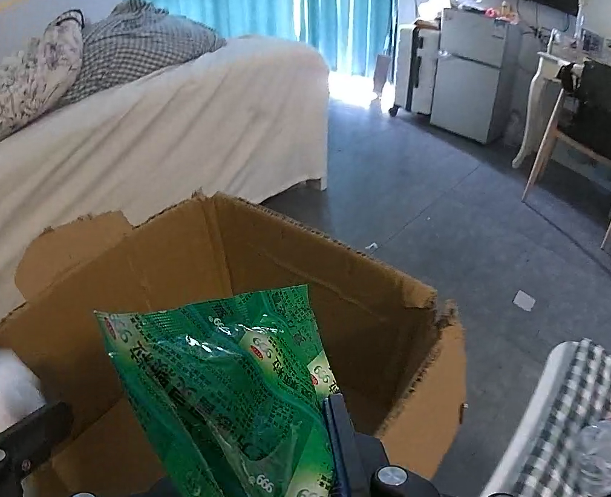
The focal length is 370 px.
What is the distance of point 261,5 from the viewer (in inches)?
104.13

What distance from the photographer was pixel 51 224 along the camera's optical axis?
0.748 metres

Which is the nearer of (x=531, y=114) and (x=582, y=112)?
(x=582, y=112)

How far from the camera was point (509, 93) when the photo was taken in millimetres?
1972

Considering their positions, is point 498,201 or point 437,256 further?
point 498,201

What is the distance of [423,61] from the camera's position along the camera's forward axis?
2.051 metres

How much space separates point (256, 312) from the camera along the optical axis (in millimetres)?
107

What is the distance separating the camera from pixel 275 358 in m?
0.096

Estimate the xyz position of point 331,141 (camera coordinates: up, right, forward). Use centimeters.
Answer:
(60.0, 14.8, 203.4)

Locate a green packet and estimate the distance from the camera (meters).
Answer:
[226,391], 0.080 meters

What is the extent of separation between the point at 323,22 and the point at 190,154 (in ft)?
8.583

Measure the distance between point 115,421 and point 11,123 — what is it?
3.095 feet

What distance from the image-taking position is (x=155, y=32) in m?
1.101

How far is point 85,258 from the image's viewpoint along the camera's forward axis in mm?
259

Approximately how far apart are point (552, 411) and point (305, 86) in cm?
119.2

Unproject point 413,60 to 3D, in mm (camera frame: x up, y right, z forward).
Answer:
(1214, 678, 2091)

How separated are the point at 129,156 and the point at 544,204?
70.07 inches

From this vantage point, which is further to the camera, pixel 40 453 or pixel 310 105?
pixel 310 105
